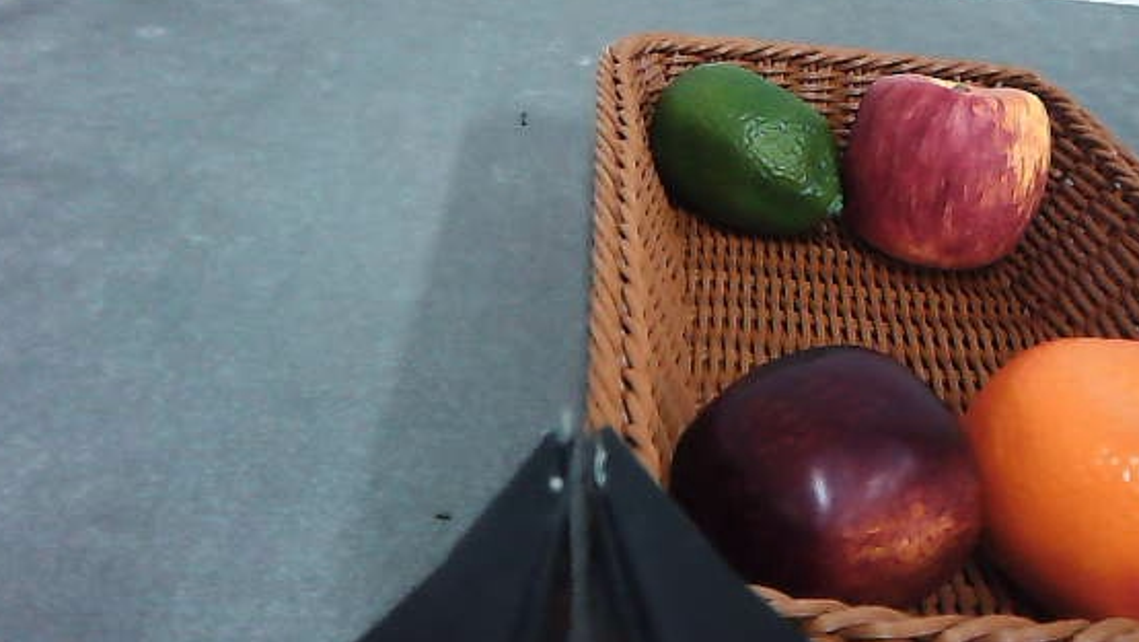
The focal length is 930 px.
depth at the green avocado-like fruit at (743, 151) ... 34.6 cm.
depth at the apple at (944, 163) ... 32.4 cm.
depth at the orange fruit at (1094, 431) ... 21.1 cm.
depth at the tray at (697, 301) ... 33.3 cm.
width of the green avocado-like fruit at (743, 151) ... 5.7 cm.
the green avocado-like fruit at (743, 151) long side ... 8.0 cm.
